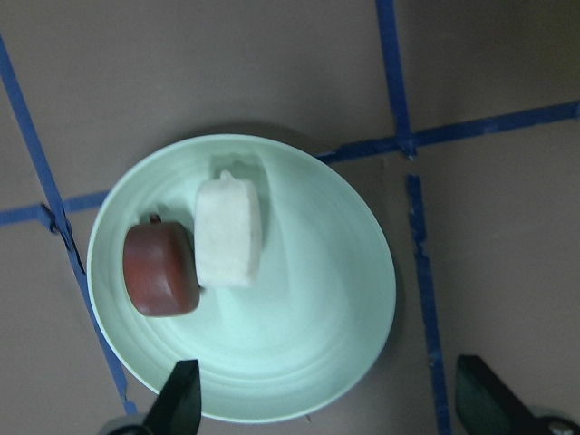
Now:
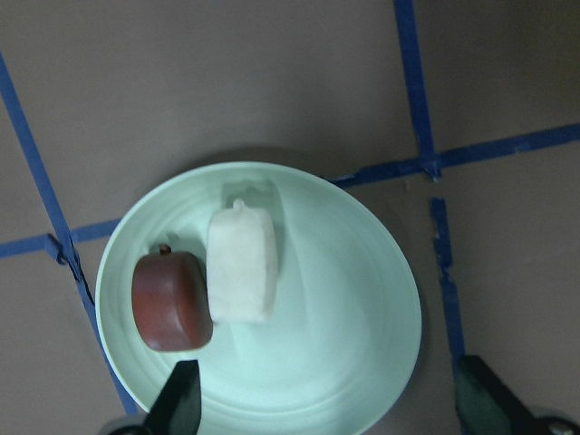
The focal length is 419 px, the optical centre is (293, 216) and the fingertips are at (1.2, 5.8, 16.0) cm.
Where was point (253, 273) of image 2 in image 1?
[238, 239]
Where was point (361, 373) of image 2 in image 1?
[339, 342]
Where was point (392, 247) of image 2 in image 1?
[371, 221]
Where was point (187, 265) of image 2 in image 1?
[176, 234]
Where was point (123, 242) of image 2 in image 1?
[114, 212]
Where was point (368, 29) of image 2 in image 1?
[351, 14]
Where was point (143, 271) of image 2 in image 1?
[134, 240]
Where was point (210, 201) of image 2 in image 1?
[199, 173]
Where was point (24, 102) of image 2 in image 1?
[19, 75]
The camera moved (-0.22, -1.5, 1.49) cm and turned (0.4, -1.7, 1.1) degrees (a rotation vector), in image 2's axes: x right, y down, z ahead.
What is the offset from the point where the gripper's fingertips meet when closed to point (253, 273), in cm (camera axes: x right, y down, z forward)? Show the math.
Same point in image 1: (238, 239)
Lens distortion: small
With the camera's turn undone = (238, 239) rotated by (-0.4, 1.7, -1.1) degrees = (251, 243)
Disparity in y = 243 − 273 = -30 px
Pixels from centre = 243 − 216 = 27 px
Depth = (focal length × move down − pixels from centre × move ahead) ÷ disparity = (419 × (-1.5) − 27 × 1.49) ÷ (-30) = (-628.5 − 40.23) ÷ (-30) = -668.73 ÷ (-30) = 22.3 cm
Right of the camera = (x − centre x) × depth ÷ focal length = (253 − 293) × 22.3 ÷ 419 = -2.1 cm
Down from the camera = (y − centre y) × depth ÷ focal length = (273 − 216) × 22.3 ÷ 419 = 3.0 cm
Offset = (right, down, depth) − fingertips = (-2.1, 3.0, 22.3) − (1.2, 5.8, 16.0) = (-3.3, -2.8, 6.3) cm
Would the fingertips close on that exact spot? no
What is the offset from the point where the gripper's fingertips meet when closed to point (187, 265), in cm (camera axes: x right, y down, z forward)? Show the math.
Same point in image 1: (176, 234)
Lens distortion: small
With the camera's turn undone = (176, 234) rotated by (-0.4, 1.7, -1.1) degrees = (190, 239)
Disparity in y = 239 − 265 = -26 px
Pixels from centre = 239 − 216 = 23 px
Depth = (focal length × move down − pixels from centre × move ahead) ÷ disparity = (419 × (-1.5) − 23 × 1.49) ÷ (-26) = (-628.5 − 34.27) ÷ (-26) = -662.77 ÷ (-26) = 25.5 cm
Right of the camera = (x − centre x) × depth ÷ focal length = (187 − 293) × 25.5 ÷ 419 = -6.5 cm
Down from the camera = (y − centre y) × depth ÷ focal length = (265 − 216) × 25.5 ÷ 419 = 3.0 cm
Offset = (right, down, depth) − fingertips = (-6.5, 3.0, 25.5) − (1.2, 5.8, 16.0) = (-7.7, -2.8, 9.5) cm
Would the fingertips close on that exact spot? no
